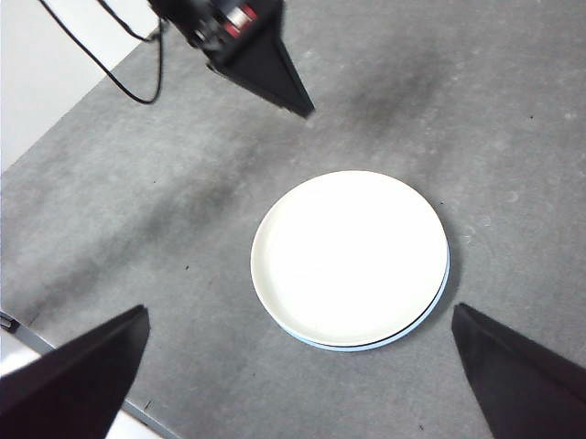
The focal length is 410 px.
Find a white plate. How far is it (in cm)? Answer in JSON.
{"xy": [348, 257], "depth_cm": 45.2}
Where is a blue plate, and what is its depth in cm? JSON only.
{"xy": [417, 324], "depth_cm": 38.2}
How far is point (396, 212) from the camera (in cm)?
46.0
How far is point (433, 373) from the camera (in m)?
0.367
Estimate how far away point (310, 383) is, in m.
0.390
